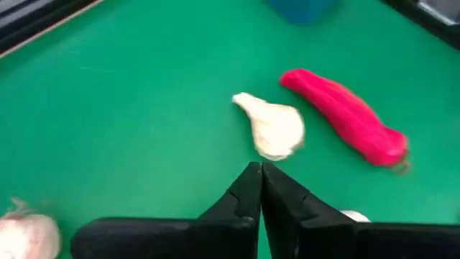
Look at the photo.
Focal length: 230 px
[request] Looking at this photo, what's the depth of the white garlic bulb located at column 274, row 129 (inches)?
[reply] The depth is 7.0 inches.
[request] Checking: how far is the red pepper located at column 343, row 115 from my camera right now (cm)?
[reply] It's about 20.3 centimeters away.
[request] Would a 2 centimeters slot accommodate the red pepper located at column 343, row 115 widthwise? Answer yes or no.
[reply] no
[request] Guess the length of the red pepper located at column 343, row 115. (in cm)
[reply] It's about 15.2 centimeters long.
